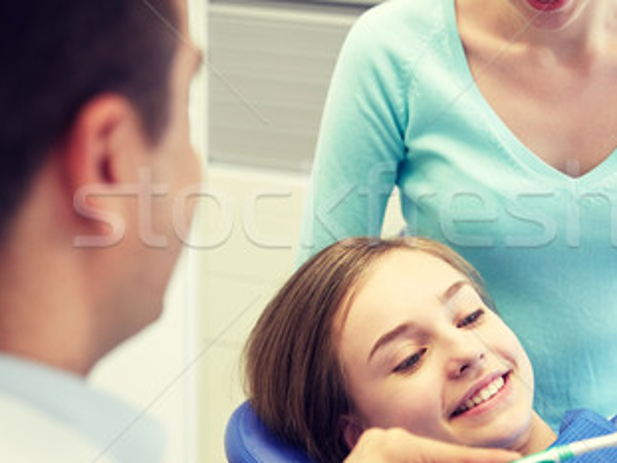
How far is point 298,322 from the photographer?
103cm

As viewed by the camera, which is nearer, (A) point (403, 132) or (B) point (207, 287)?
(A) point (403, 132)

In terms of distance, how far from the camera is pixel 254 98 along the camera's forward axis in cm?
172

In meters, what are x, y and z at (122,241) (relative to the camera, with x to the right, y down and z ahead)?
(-0.08, 0.00, 0.50)

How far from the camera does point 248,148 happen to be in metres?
1.77

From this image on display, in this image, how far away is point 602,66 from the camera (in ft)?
3.60

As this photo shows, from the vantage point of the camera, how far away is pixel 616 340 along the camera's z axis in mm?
1098

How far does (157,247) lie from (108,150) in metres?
0.08

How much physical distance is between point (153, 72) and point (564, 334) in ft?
2.39

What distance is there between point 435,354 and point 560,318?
201 mm

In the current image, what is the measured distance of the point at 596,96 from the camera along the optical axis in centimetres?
109

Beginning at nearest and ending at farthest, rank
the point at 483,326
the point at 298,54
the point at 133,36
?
the point at 133,36 → the point at 483,326 → the point at 298,54

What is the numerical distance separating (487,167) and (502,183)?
0.9 inches

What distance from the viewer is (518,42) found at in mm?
1113

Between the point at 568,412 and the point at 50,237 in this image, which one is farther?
the point at 568,412

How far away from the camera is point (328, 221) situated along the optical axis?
1.10m

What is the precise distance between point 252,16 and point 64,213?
48.7 inches

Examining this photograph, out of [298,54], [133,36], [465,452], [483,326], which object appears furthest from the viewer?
[298,54]

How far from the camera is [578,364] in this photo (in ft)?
3.63

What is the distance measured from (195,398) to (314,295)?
95 cm

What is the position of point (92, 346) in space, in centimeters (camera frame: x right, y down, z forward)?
(-10, 5, 52)

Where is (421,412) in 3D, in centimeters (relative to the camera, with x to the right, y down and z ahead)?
(9, 15, 94)

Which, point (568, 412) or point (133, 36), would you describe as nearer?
point (133, 36)
